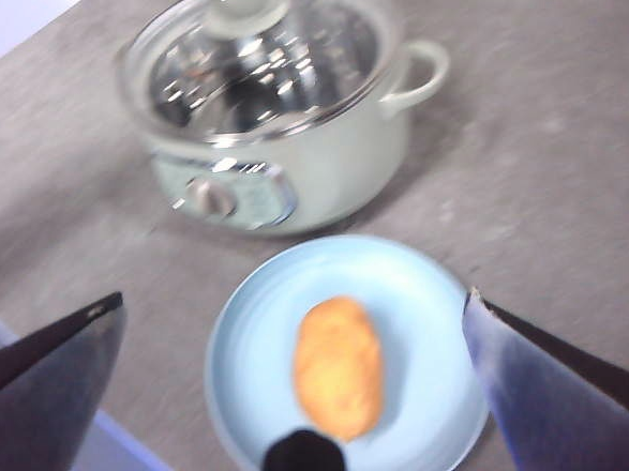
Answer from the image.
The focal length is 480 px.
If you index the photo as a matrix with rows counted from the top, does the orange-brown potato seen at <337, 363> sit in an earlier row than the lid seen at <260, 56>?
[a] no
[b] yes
a
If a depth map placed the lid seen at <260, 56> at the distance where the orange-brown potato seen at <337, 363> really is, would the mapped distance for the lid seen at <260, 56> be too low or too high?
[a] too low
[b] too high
a
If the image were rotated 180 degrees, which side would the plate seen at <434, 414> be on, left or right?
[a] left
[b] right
a
